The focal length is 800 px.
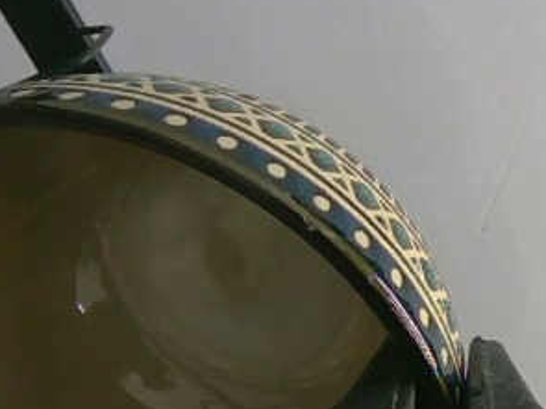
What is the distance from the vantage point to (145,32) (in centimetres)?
56.3

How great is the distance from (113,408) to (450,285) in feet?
1.657

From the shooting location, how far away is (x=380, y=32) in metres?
0.554

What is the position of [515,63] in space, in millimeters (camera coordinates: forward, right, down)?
(560, 174, -102)

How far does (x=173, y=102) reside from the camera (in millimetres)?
121

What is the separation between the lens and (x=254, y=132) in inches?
4.67

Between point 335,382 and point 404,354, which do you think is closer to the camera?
point 404,354

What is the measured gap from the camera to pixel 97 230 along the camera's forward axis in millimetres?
171

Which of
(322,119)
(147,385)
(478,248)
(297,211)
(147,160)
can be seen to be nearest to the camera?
(297,211)

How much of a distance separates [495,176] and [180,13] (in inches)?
10.00

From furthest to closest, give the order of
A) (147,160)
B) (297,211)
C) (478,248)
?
(478,248), (147,160), (297,211)

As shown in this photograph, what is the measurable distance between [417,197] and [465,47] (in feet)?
0.404

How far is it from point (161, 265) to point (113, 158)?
28mm

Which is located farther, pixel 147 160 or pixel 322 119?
pixel 322 119

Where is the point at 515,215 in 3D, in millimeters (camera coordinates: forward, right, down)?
(618, 194, 8)

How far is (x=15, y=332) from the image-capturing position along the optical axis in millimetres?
174

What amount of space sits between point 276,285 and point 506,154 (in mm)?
461

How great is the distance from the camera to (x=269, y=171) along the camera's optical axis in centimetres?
11.2

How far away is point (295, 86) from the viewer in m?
0.576

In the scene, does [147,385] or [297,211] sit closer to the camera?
[297,211]

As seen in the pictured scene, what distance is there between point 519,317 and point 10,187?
1.899ft

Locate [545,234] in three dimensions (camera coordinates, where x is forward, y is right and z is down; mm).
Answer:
(625, 222, 23)

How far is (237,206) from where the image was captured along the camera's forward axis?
0.546 feet
